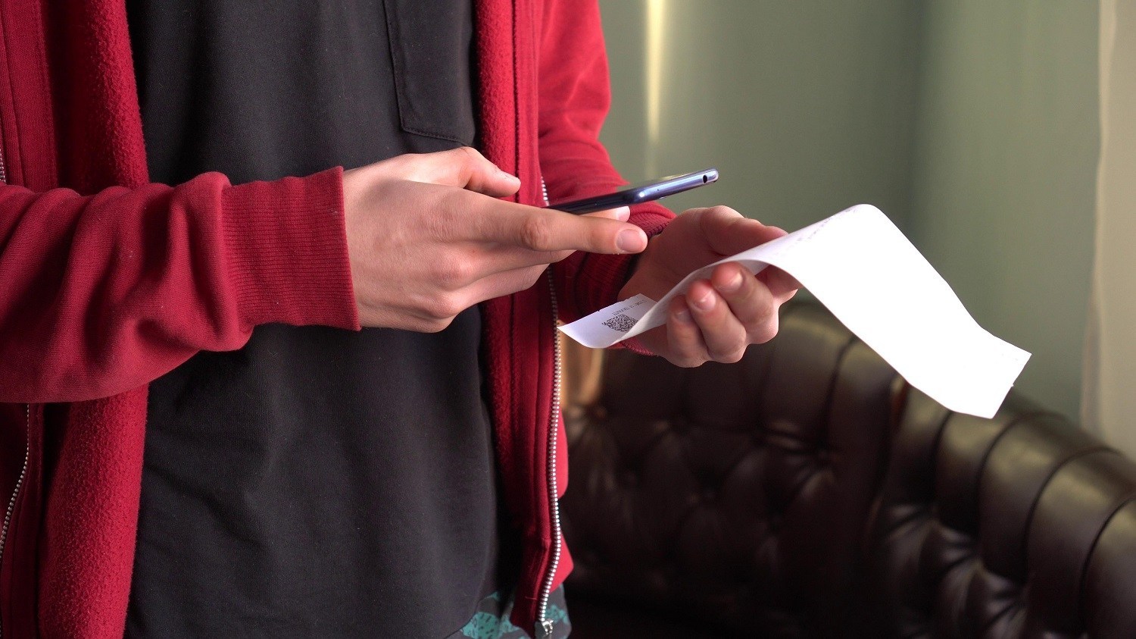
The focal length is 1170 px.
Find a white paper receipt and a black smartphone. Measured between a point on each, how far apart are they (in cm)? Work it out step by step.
White paper receipt: at (863, 304), depth ≈ 66.1 cm
Black smartphone: at (638, 193), depth ≈ 68.1 cm
Gap across the image ≈ 14.1 cm
Depth gap = 68.1 - 66.1 = 2.0 cm
Total distance = sqrt(gap across the image^2 + depth gap^2) = sqrt(14.1^2 + 2.0^2) = 14.2 cm
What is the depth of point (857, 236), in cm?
69.2
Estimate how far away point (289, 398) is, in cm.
75.6
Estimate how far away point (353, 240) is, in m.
0.652
